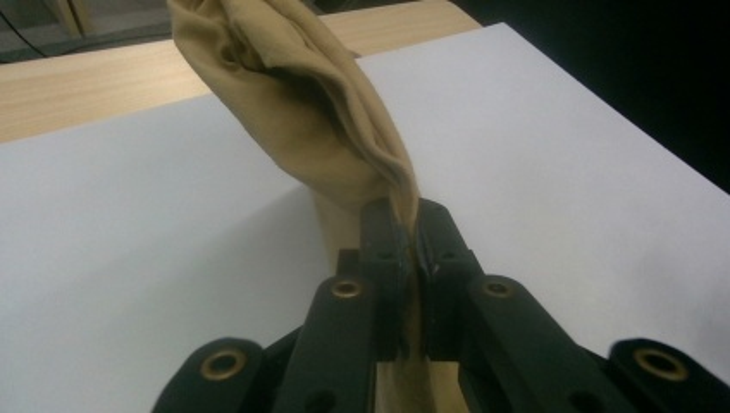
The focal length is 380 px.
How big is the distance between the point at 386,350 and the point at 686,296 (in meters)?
0.339

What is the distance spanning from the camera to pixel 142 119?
0.255 m

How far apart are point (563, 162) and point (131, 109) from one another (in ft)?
1.235

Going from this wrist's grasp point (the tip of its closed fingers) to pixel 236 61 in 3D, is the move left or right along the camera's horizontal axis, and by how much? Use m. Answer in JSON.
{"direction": "left", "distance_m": 0.044}

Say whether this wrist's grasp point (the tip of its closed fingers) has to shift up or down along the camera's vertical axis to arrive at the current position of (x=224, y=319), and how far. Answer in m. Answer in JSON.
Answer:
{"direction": "down", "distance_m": 0.053}

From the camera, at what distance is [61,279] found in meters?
0.188

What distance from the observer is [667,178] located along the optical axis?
38.7 cm

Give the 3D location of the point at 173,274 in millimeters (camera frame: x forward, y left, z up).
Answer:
(204, 106, -37)

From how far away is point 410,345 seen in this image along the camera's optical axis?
8.6 cm

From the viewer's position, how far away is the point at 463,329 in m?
0.075

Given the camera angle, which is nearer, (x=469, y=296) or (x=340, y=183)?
(x=469, y=296)

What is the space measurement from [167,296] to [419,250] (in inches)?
6.48

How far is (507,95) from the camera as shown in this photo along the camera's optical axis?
0.396 m

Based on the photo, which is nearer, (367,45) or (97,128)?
(97,128)

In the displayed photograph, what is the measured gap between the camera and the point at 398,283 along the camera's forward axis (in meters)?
0.079

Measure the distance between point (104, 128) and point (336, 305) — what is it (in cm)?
25.3

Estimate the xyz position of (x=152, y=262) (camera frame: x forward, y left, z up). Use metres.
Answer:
(0.205, 0.118, -0.031)

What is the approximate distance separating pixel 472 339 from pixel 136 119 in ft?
0.882

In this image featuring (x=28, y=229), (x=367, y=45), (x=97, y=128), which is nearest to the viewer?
(x=28, y=229)

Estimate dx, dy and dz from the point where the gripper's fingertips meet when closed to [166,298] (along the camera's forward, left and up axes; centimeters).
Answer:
(8.3, 11.5, -4.1)

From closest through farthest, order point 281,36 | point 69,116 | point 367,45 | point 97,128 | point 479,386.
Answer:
point 479,386 → point 281,36 → point 97,128 → point 69,116 → point 367,45

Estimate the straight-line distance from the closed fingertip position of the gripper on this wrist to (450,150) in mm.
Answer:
225

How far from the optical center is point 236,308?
20.3 cm

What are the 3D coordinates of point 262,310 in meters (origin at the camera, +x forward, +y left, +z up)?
(0.207, 0.057, -0.058)

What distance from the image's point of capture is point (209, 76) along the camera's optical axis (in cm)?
9.6

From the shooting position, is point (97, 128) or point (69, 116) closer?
point (97, 128)

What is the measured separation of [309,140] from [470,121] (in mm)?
284
